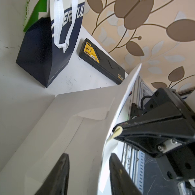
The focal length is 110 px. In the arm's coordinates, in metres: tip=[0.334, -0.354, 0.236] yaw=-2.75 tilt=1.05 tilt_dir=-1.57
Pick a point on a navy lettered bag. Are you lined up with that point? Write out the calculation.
Navy lettered bag: at (48, 55)
Where the gripper would land if it went straight down: (38, 156)
Error right in the image ≈ -0.038 m (measured parallel to the ground, though from here the point appears right of the landing spot)
Error up in the image ≈ 0.176 m
Image right, in the arm's axes = (cos(yaw), sin(yaw)) = (cos(-2.75), sin(-2.75)) = (-0.924, -0.382)
Image up, in the arm's axes = (-sin(yaw), cos(yaw)) = (0.382, -0.924)
Move = error right × image right + error up × image up = -0.038 × (-0.924, -0.382) + 0.176 × (0.382, -0.924) = (0.102, -0.148) m
Goal = tip + move = (0.334, -0.354) + (0.102, -0.148) = (0.436, -0.502) m
Distance to move = √(0.102² + (-0.148)²) = 0.180 m
Lined up (within 0.02 m)? 0.180 ≥ 0.02, so no
